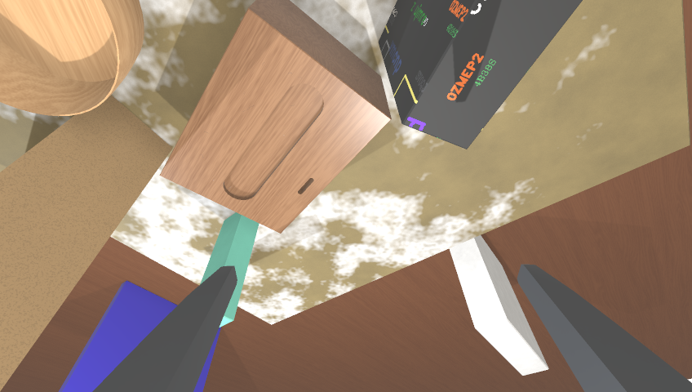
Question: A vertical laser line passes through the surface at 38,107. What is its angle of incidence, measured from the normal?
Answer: approx. 86°

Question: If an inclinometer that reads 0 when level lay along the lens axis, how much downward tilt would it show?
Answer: approx. 49°

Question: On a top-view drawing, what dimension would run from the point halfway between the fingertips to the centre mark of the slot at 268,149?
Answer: approx. 7 centimetres

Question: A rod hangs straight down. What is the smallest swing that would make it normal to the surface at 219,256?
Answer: approx. 90°

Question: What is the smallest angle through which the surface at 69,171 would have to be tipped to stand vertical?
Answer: approx. 0°

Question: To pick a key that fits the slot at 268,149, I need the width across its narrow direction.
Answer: approx. 3 centimetres

